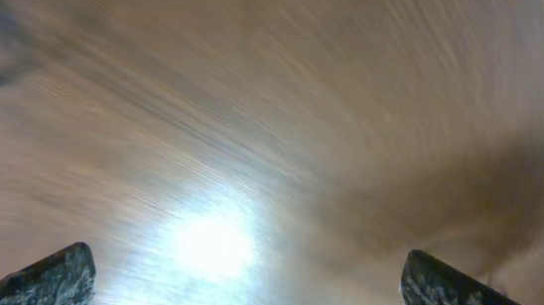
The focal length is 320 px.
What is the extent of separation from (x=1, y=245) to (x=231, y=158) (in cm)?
17.9

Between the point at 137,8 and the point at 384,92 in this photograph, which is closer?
the point at 137,8

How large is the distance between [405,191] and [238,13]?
0.26m

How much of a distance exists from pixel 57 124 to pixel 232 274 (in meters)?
0.21

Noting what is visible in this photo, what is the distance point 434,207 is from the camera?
15.29 inches

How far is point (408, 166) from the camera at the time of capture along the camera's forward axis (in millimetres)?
336

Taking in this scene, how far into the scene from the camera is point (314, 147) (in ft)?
0.92

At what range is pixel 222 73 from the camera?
22.1 centimetres

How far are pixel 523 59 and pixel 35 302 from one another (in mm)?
405

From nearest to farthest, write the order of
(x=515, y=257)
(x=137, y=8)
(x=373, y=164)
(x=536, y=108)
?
(x=137, y=8) < (x=373, y=164) < (x=536, y=108) < (x=515, y=257)

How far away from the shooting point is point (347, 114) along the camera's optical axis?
0.906 feet

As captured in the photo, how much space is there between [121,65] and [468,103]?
31.1 centimetres

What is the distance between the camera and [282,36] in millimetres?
223

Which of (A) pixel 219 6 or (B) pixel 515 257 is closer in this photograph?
(A) pixel 219 6

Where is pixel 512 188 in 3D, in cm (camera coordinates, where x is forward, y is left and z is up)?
(42.9, -31.0, -4.7)

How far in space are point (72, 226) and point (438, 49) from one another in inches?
12.87

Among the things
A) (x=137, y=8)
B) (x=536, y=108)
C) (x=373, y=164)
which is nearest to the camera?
(x=137, y=8)

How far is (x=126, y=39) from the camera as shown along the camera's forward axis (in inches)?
7.45

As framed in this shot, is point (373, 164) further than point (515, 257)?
No

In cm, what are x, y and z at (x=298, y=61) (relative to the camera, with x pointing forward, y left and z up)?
(23.7, -1.9, 6.7)

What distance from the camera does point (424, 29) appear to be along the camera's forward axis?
0.858ft

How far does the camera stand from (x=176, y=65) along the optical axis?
207mm

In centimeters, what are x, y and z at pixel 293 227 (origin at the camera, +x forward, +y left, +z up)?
(32.1, -2.1, -7.4)
